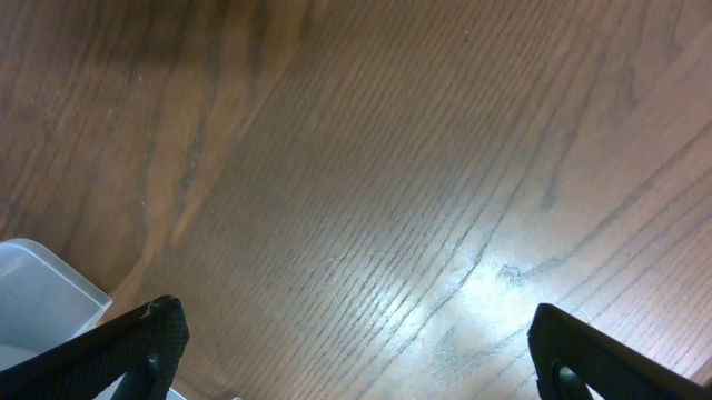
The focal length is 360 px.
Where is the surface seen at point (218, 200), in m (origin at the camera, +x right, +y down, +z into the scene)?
(-0.080, 0.001, 0.216)

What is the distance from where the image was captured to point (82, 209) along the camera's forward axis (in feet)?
0.699

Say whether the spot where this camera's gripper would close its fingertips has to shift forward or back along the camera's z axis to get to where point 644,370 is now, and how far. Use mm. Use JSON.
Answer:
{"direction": "back", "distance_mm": 34}

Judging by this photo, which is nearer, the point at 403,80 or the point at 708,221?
the point at 403,80

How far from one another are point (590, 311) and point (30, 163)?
14.42 inches

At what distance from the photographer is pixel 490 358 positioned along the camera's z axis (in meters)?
0.254

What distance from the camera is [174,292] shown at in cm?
22.9

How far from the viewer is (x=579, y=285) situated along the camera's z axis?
243 mm

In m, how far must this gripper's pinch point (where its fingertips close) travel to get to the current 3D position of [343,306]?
0.147

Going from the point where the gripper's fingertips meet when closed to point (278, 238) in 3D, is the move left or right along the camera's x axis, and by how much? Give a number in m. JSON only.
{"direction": "left", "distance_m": 0.046}

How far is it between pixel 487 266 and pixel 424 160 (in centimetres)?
8.3

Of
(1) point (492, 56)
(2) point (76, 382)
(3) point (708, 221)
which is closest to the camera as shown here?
(2) point (76, 382)

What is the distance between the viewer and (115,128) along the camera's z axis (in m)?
0.202

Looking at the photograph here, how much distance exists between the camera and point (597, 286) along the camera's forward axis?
244mm

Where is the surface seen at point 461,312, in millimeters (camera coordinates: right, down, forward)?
(73, 77, 243)

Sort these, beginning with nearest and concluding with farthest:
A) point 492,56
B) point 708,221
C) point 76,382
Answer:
point 76,382 → point 492,56 → point 708,221

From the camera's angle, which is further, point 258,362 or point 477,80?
point 258,362

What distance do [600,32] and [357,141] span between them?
15.1 cm

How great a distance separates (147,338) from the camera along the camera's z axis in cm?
8.0

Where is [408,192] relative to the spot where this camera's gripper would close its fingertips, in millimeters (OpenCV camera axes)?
(34, -38, 125)

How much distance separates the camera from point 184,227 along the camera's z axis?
21.9 centimetres

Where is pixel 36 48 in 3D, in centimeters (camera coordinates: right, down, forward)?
(-16.8, -8.0, 19.0)

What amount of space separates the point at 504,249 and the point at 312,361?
150 millimetres

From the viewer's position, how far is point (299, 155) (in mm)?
211

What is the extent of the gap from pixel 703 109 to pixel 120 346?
30.9 cm

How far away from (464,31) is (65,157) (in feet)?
0.778
